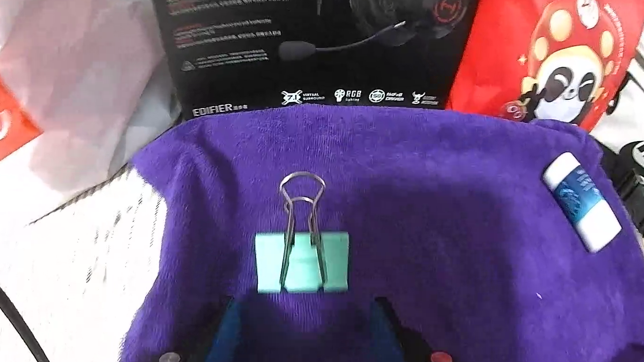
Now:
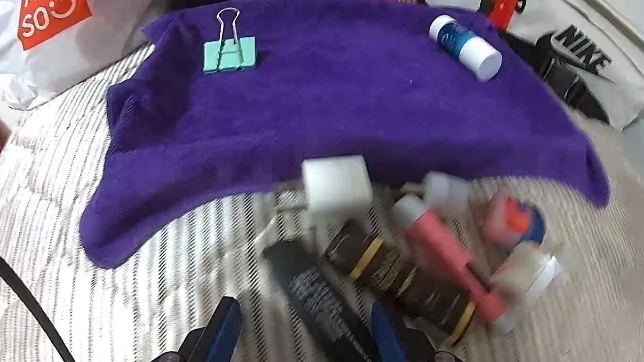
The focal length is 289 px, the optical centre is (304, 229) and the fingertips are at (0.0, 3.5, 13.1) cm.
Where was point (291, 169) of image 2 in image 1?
out of view
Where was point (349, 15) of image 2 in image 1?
[460, 147]
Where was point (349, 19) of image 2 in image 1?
[458, 152]
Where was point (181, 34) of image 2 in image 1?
[204, 185]
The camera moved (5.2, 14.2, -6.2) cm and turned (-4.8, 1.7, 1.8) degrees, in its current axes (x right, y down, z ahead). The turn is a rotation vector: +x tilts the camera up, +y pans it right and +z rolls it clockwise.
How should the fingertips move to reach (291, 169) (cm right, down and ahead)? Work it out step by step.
In image 1: out of view, so can't triangulate
Estimated depth ≈ 13.6 cm
Right of the camera = (x − centre x) × depth ÷ focal length = (291 − 304) × 13.6 ÷ 289 = -0.6 cm
Down from the camera = (y − centre y) × depth ÷ focal length = (169 − 229) × 13.6 ÷ 289 = -2.8 cm
Offset = (right, down, depth) − fingertips = (-0.6, -2.8, 13.6) − (0.0, 3.5, 13.1) = (-0.6, -6.3, 0.5) cm
Between the fingers? no
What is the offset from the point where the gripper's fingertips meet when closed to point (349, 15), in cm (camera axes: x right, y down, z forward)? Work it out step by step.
In image 1: (460, 147)
Lens distortion: too large to triangulate
Estimated depth ≈ 22.7 cm
Right of the camera ≈ 4.5 cm
Down from the camera ≈ -21.3 cm
Offset = (right, down, depth) − fingertips = (4.5, -21.3, 22.7) − (0.0, 3.5, 13.1) = (4.5, -24.8, 9.6) cm
Between the fingers? no
